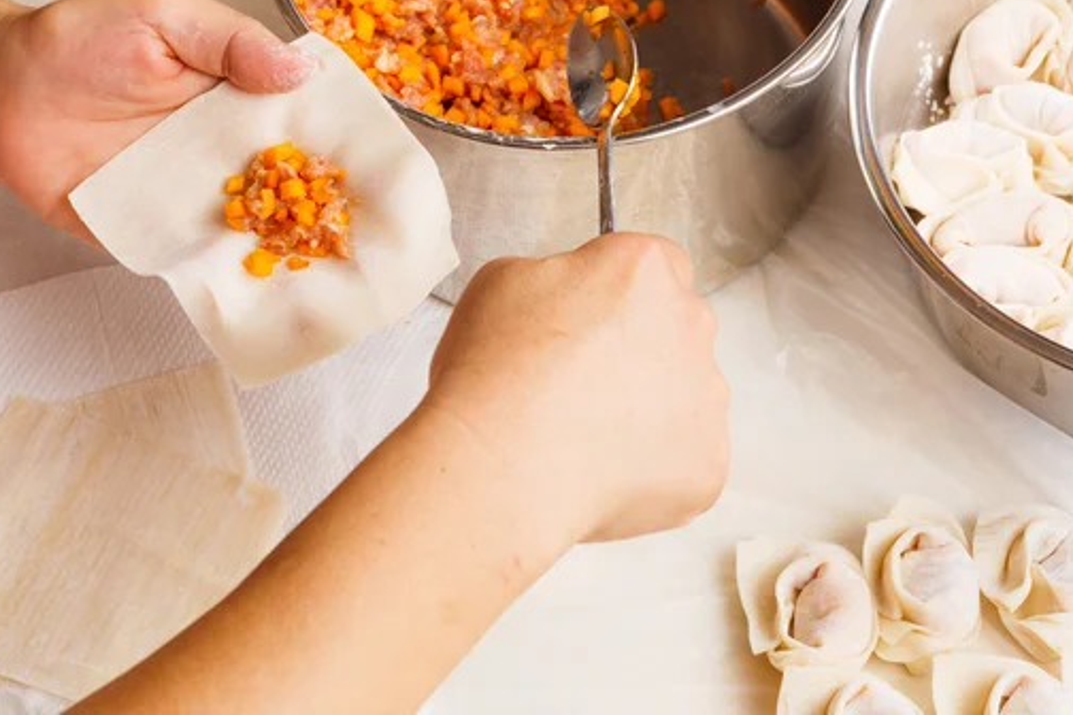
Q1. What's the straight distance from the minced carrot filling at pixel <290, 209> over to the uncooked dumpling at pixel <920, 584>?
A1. 0.219 meters.

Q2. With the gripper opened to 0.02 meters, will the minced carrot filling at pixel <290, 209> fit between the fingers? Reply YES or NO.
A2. NO.

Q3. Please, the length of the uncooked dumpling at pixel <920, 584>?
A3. 0.052 meters.

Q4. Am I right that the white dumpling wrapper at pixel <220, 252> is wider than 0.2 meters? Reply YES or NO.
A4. NO.

